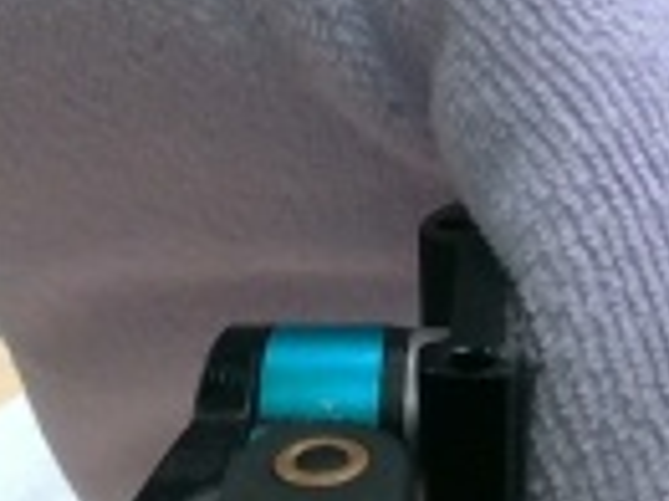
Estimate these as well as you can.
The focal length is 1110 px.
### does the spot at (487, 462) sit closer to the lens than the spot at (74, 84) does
yes

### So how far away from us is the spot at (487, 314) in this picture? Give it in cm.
approx. 8.3 cm

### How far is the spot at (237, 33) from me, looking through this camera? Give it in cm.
approx. 10.3 cm

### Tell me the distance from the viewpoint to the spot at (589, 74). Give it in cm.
approx. 8.6 cm

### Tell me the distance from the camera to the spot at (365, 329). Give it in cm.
approx. 8.7 cm

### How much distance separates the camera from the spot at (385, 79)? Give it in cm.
approx. 9.6 cm

